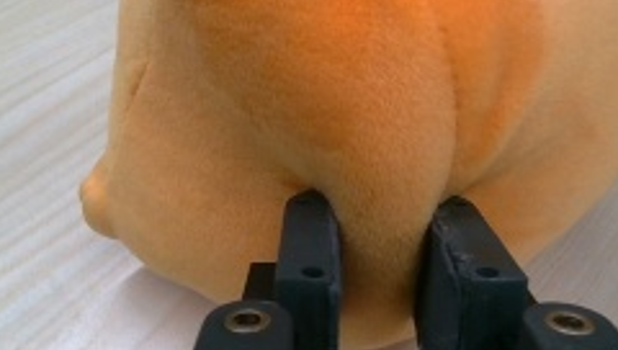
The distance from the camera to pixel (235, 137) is 10 cm.
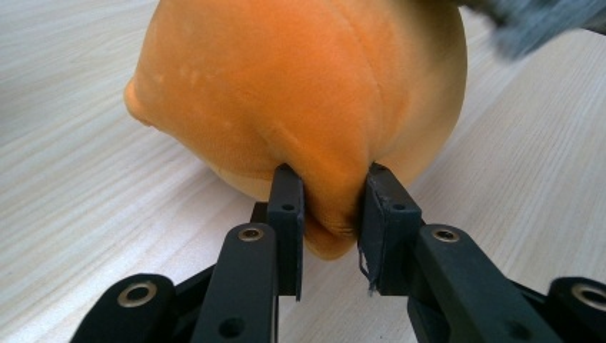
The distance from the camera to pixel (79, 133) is 18 cm.
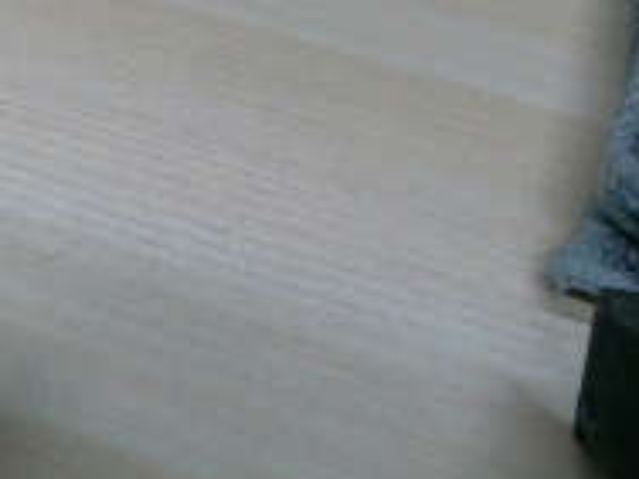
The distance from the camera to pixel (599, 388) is 9 cm.
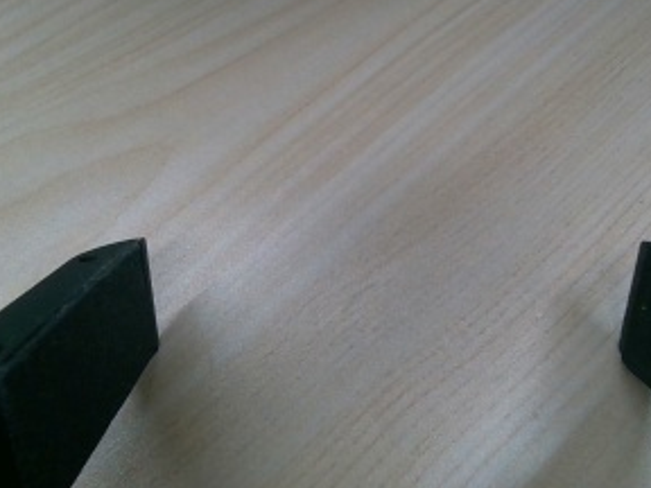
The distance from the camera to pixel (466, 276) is 10 cm.
